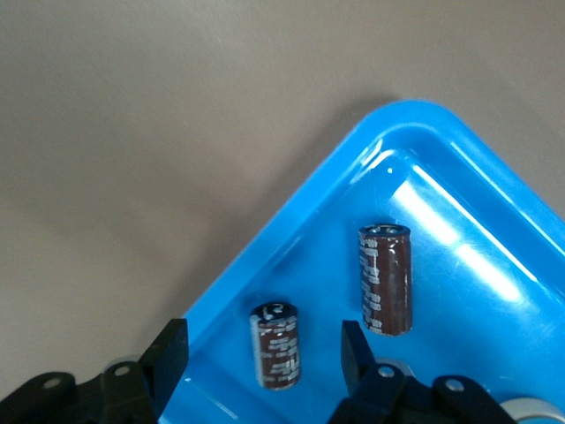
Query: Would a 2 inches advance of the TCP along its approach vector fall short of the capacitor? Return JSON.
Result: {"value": false}
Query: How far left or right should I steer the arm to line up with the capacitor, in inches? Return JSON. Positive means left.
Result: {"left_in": -0.2}
